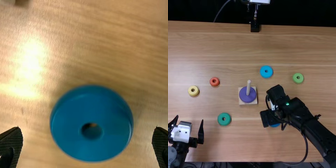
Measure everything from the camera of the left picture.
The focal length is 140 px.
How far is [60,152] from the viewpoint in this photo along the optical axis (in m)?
0.138

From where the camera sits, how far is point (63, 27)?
0.101 meters

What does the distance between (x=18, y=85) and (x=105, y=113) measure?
0.253ft

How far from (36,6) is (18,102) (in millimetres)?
81

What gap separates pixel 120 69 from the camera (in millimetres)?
107

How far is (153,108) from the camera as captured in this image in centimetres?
11.5

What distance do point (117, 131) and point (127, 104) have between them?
2.4 centimetres

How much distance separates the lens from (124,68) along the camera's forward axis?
106 millimetres

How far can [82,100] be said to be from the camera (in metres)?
0.096

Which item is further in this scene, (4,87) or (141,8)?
(4,87)

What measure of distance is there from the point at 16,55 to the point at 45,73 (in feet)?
0.089

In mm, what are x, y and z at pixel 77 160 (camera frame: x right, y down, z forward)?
(-6, 80, 139)

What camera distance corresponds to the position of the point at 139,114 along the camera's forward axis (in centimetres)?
11.8

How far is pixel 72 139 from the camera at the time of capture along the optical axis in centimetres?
10.6

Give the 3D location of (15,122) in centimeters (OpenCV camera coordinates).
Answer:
(-6.6, 3.8, 13.1)

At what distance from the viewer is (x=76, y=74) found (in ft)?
0.364

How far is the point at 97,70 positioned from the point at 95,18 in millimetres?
38

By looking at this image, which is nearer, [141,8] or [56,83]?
[141,8]

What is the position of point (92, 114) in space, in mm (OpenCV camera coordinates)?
(6, 22, 98)

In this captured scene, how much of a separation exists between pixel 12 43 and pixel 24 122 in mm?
72
